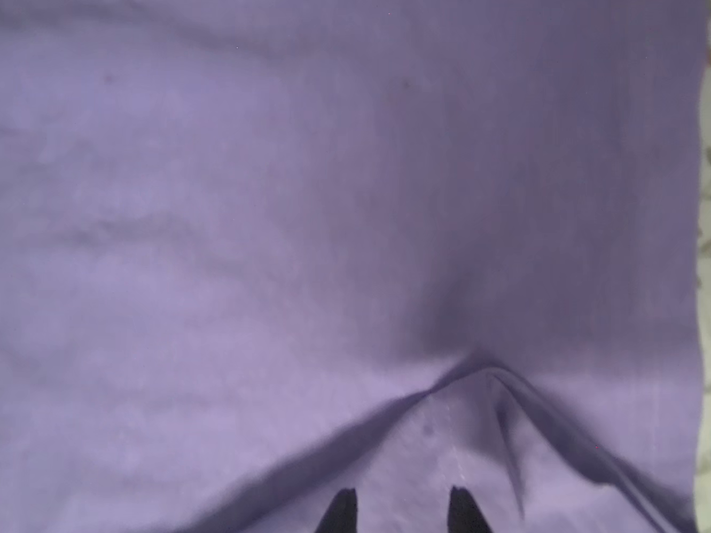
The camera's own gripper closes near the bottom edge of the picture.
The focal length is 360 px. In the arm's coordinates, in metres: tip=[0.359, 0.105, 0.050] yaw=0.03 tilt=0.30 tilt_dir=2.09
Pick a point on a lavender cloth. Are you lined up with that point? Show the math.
Lavender cloth: pixel (303, 236)
Going straight down, the gripper lands at: (415, 439)
Gap right in the picture ~ -0.037 m
Gap up in the picture ~ 0.064 m
Picture right, in the arm's axes = (cos(yaw), sin(yaw)) = (cos(0.03), sin(0.03)) = (1.000, 0.030)
Picture up, in the arm's axes = (-sin(yaw), cos(yaw)) = (-0.030, 1.000)
Move = gap right * picture right + gap up * picture up = -0.037 * (1.000, 0.030) + 0.064 * (-0.030, 1.000) = (-0.039, 0.063) m
New position = tip + move = (0.359, 0.105) + (-0.039, 0.063) = (0.320, 0.168) m
Length of the move = sqrt((-0.039)**2 + 0.063**2) = 0.074 m
Lined up (within 0.02 m)? 0.074 >= 0.02, so no
